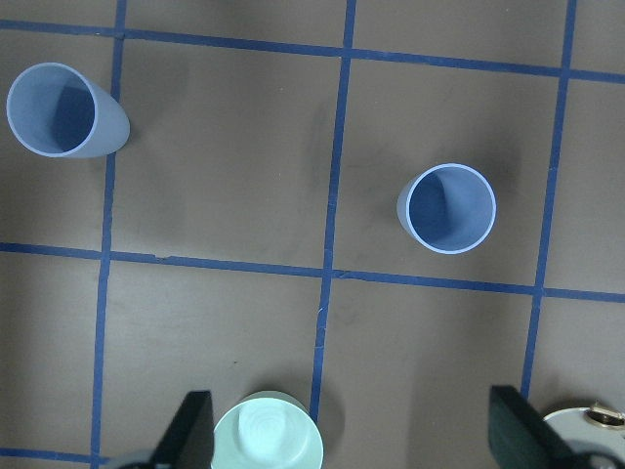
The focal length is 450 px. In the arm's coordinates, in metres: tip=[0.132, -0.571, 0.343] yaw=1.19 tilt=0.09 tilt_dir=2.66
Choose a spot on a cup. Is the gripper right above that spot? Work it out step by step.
Cup: pixel (62, 114)
Going straight down, the gripper lands at: (323, 281)
Error right in the image ≈ -0.258 m
Error up in the image ≈ 0.177 m
Image right, in the arm's axes = (cos(yaw), sin(yaw)) = (cos(1.19), sin(1.19)) = (0.372, 0.928)
Image up, in the arm's axes = (-sin(yaw), cos(yaw)) = (-0.928, 0.372)
Move = error right × image right + error up × image up = -0.258 × (0.372, 0.928) + 0.177 × (-0.928, 0.372) = (-0.260, -0.174) m
New position = tip + move = (0.132, -0.571) + (-0.260, -0.174) = (-0.128, -0.745) m
Length of the move = √((-0.260)² + (-0.174)²) = 0.313 m
Lined up (within 0.02 m)? 0.313 ≥ 0.02, so no
